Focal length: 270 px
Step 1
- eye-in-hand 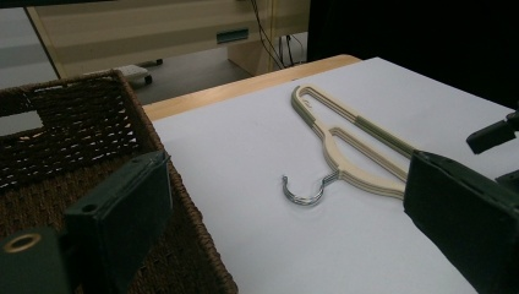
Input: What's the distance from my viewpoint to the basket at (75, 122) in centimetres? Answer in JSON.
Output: {"estimate_cm": 31.6}
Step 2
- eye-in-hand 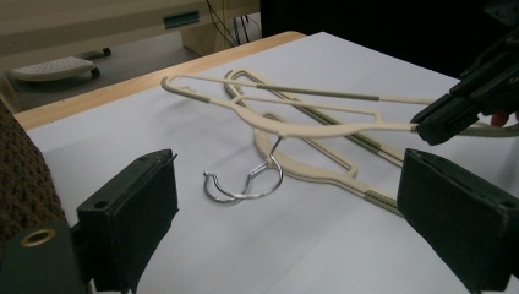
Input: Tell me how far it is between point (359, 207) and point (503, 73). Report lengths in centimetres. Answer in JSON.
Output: {"estimate_cm": 16.5}
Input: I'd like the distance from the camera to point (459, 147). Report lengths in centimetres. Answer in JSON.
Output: {"estimate_cm": 34.3}
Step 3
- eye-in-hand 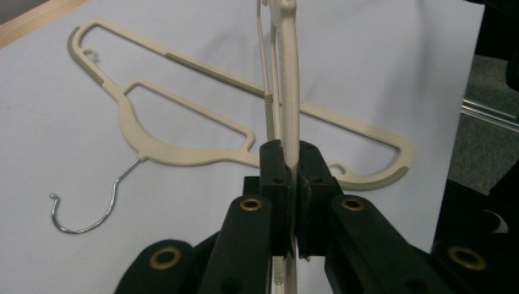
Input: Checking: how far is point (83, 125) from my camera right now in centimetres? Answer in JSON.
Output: {"estimate_cm": 25.6}
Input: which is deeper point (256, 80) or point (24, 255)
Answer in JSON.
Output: {"estimate": "point (256, 80)"}
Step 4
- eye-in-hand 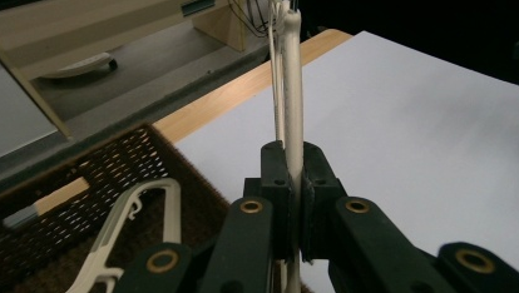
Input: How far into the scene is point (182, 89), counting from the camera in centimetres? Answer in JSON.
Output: {"estimate_cm": 156.2}
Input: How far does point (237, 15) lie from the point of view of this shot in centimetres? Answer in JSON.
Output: {"estimate_cm": 166.5}
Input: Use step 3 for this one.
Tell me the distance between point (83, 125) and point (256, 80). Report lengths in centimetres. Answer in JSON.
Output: {"estimate_cm": 17.8}
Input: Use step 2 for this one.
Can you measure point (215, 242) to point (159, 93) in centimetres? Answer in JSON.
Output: {"estimate_cm": 28.3}
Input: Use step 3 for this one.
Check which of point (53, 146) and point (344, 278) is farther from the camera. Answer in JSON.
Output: {"estimate": "point (53, 146)"}
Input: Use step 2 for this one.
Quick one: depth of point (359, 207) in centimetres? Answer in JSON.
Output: {"estimate_cm": 27.2}
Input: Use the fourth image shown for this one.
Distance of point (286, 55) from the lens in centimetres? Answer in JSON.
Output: {"estimate_cm": 8.4}
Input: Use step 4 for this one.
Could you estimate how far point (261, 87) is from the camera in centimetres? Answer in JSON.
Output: {"estimate_cm": 59.0}
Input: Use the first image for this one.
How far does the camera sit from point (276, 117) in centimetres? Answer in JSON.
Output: {"estimate_cm": 45.9}
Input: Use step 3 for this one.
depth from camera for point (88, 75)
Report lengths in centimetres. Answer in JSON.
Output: {"estimate_cm": 29.4}
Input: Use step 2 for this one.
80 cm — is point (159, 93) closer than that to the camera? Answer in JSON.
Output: {"estimate": true}
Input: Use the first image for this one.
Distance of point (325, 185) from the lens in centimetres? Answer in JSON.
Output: {"estimate_cm": 33.7}
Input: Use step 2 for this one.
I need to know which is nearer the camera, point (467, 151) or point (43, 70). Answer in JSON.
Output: {"estimate": "point (467, 151)"}
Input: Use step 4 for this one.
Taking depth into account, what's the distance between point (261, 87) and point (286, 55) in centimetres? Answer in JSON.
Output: {"estimate_cm": 51.6}
